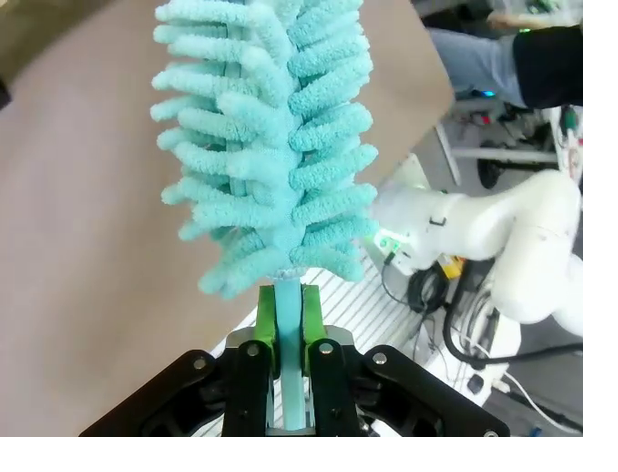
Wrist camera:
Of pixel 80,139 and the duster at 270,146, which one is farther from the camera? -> Pixel 80,139 is the more distant one.
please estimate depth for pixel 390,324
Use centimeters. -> 72.9 centimetres from the camera.
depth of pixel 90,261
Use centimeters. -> 32.2 centimetres, roughly.
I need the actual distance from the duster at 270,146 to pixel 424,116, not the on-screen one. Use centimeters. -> The distance is about 58.6 centimetres.
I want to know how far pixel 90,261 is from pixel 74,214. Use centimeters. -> Around 5.6 centimetres.
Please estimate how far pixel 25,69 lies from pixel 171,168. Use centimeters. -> I'd say 21.4 centimetres.
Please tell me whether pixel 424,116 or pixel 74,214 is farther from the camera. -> That's pixel 424,116.
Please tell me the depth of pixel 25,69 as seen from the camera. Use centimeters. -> Looks like 24.7 centimetres.
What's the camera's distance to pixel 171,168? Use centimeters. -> Depth: 36.0 centimetres.
